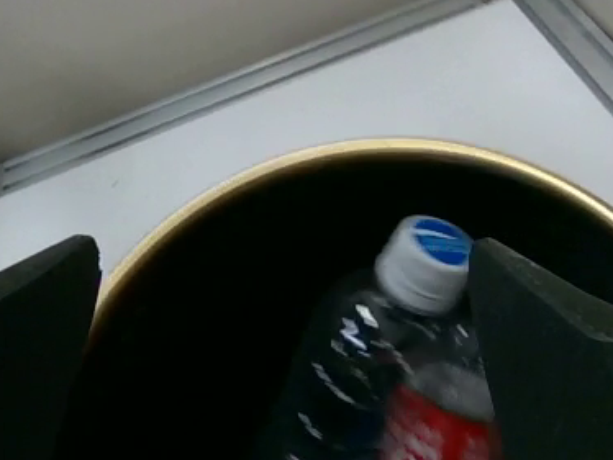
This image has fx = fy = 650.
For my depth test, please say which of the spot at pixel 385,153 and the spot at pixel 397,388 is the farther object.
The spot at pixel 397,388.
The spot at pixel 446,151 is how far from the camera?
0.246 m.
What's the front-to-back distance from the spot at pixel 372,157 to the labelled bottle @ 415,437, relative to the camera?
0.045 m.
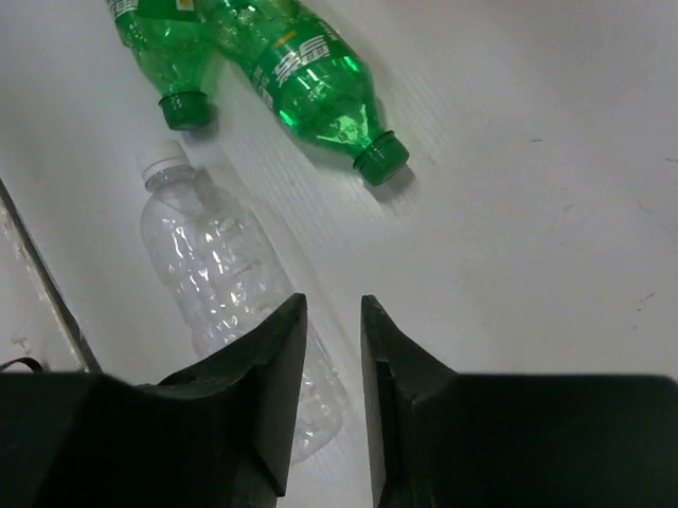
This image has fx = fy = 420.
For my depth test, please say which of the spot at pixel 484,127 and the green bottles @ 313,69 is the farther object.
The spot at pixel 484,127.
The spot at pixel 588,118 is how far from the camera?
0.254 m.
